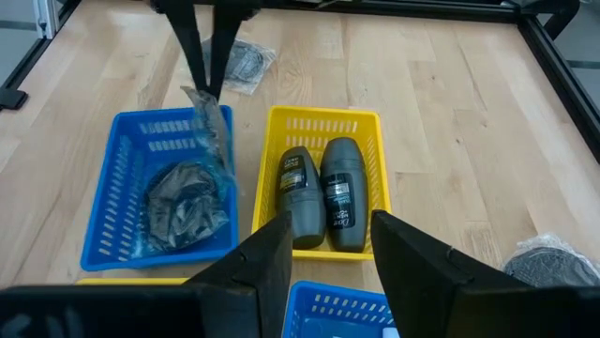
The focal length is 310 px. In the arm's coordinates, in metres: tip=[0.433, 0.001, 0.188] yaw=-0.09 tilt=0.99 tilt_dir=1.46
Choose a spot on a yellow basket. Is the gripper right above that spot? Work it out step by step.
Yellow basket: pixel (301, 126)
Spot straight below the gripper: (308, 318)
Offset right in the image ≈ -0.009 m
Offset up in the image ≈ 0.178 m
Image right, in the arm's axes = (cos(yaw), sin(yaw)) = (cos(-0.09), sin(-0.09)) = (0.996, -0.090)
Image up, in the arm's axes = (-sin(yaw), cos(yaw)) = (0.090, 0.996)
Move = offset right * image right + offset up * image up = -0.009 * (0.996, -0.090) + 0.178 * (0.090, 0.996) = (0.007, 0.178) m
New position = tip + move = (0.433, 0.001) + (0.007, 0.178) = (0.440, 0.179) m
Distance to move = sqrt(0.007^2 + 0.178^2) = 0.178 m
Lined up (within 0.02 m)? 0.178 >= 0.02, so no
